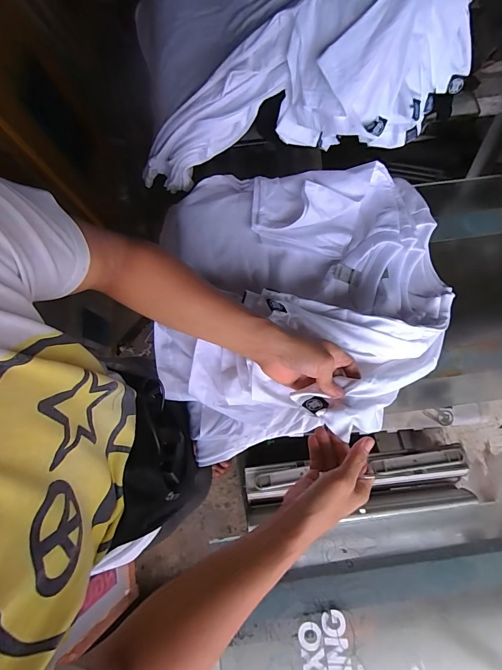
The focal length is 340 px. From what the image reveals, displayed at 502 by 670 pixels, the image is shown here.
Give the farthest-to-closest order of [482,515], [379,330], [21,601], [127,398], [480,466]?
[480,466], [482,515], [379,330], [127,398], [21,601]

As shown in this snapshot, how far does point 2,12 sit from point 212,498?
1.800m

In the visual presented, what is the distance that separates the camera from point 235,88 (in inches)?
22.98

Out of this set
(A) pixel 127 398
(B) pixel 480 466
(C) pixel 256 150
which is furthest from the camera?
(C) pixel 256 150

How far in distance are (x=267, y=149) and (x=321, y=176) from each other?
83.0 cm

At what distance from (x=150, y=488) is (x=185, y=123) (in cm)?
61.8

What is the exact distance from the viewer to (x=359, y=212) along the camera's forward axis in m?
0.609

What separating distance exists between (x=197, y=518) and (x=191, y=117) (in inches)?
53.93

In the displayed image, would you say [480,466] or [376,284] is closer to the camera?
[376,284]

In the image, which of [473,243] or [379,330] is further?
[473,243]

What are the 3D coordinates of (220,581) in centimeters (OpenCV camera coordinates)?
(-3.3, 26.3, 36.6)

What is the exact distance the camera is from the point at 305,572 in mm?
516

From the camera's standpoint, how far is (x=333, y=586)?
49.6cm

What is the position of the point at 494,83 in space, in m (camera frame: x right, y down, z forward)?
(0.537, -0.554, 0.756)

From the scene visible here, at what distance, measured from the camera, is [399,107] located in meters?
0.526

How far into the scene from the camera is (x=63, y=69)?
1295 millimetres

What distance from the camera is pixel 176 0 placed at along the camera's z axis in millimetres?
735

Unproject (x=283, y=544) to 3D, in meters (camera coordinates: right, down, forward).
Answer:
(0.036, 0.228, 0.374)

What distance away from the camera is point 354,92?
510mm

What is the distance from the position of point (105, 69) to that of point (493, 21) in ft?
4.542

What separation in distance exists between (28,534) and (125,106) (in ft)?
5.918

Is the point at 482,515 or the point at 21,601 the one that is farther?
the point at 482,515

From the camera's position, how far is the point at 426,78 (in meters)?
0.529
